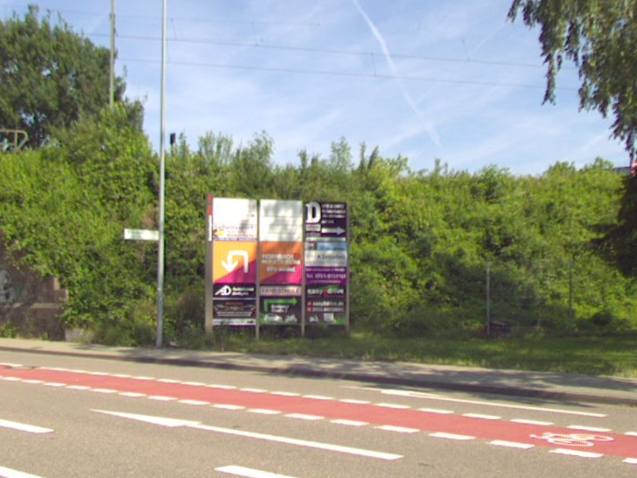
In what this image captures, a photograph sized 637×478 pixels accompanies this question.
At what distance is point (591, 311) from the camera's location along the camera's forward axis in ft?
98.5

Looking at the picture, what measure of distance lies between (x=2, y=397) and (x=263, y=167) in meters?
21.7

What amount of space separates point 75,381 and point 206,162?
18431mm

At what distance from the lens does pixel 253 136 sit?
34.0 m

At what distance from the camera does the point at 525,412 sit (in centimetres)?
1219

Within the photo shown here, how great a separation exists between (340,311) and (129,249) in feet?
27.1

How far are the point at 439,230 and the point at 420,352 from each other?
13.4m

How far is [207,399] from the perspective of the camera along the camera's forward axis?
12907 millimetres

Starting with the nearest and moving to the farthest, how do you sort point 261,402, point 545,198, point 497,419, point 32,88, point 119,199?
point 497,419, point 261,402, point 119,199, point 545,198, point 32,88

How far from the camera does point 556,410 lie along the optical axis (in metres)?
12.5

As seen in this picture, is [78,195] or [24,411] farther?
[78,195]

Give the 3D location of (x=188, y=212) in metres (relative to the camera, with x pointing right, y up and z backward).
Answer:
(-4.64, 0.90, -30.77)

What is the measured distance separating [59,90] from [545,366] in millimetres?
35636

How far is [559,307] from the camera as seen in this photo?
29.5 metres

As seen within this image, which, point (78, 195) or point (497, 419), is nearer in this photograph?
point (497, 419)

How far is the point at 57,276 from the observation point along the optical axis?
2775cm

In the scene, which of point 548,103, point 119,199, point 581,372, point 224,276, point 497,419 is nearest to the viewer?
point 497,419

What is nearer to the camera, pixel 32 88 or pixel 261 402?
pixel 261 402

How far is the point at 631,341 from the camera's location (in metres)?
22.9

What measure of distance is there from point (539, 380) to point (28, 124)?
39.7 meters

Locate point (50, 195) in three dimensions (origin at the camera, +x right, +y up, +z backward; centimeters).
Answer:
(-944, 148, -3031)

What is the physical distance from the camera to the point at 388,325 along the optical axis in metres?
25.3

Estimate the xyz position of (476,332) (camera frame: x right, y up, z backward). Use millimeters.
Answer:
(4420, -2556, -24761)
